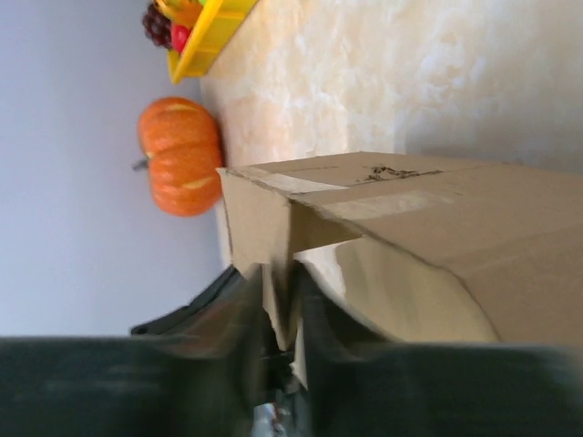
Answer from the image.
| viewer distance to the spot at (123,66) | 72 centimetres |
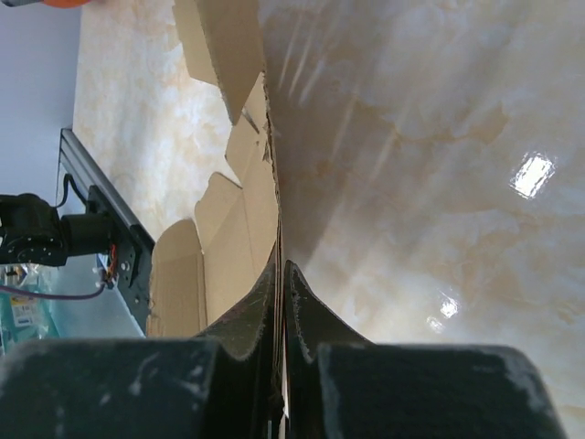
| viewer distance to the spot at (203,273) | 39 centimetres |
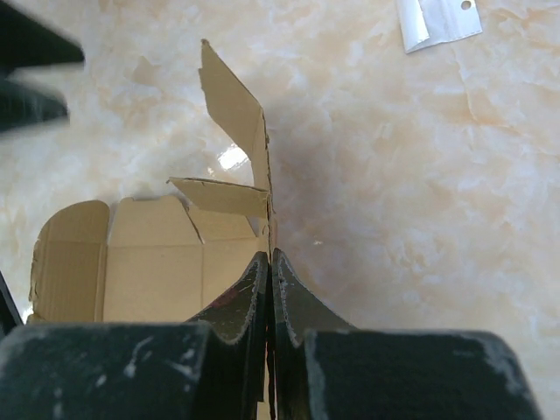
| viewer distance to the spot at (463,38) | 29 centimetres |
